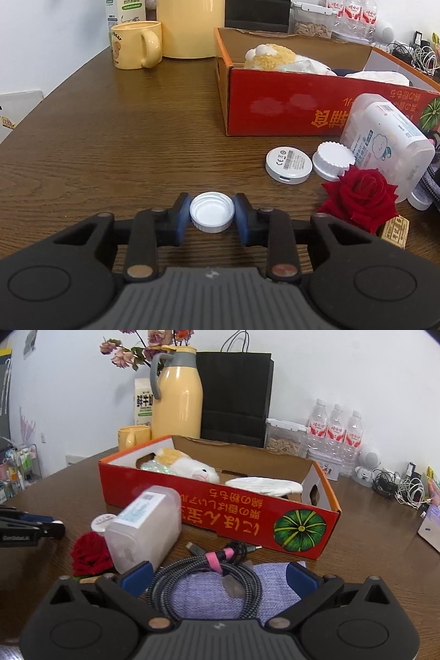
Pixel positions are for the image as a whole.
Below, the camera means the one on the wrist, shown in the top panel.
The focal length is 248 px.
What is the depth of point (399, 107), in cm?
23.2
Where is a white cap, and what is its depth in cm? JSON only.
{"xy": [212, 212], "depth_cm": 14.0}
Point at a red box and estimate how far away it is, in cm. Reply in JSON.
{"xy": [297, 112], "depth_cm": 23.3}
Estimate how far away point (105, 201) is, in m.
0.17
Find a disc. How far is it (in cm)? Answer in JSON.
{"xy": [289, 166], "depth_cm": 20.0}
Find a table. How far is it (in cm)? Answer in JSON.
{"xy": [89, 149], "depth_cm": 23.0}
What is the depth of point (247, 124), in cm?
24.0
